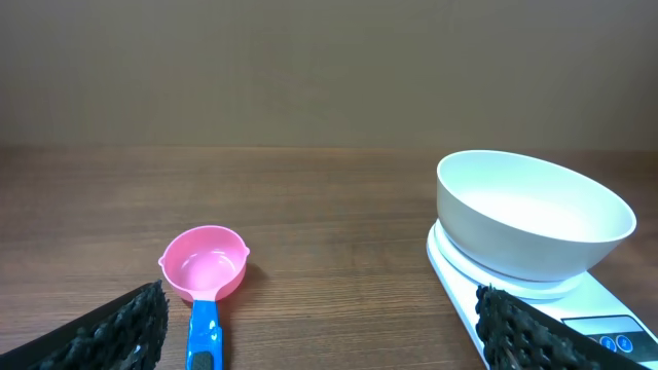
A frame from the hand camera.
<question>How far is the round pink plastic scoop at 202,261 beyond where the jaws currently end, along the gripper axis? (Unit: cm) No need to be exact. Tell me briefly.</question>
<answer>Approximately 20 cm.</answer>
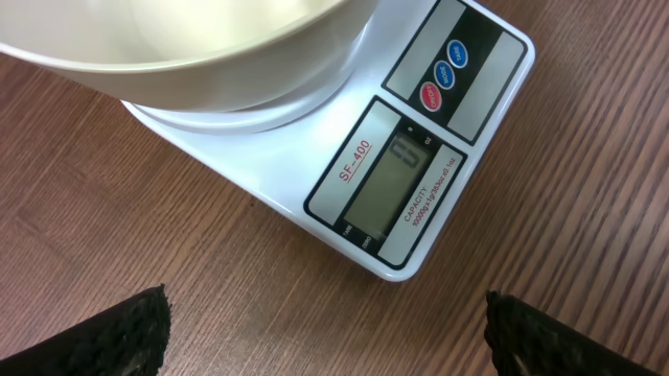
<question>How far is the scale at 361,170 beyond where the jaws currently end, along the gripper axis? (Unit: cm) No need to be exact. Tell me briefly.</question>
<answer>Approximately 8 cm.</answer>
